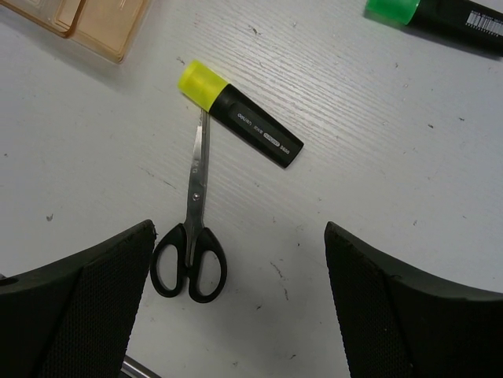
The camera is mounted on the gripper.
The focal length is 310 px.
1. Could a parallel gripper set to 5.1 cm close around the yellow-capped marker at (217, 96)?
Yes
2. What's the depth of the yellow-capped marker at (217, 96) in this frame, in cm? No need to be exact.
23 cm
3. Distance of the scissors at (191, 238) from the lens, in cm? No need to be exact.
25 cm
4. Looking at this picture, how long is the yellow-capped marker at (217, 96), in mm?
104 mm
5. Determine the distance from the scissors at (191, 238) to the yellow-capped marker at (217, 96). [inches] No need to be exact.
4 in
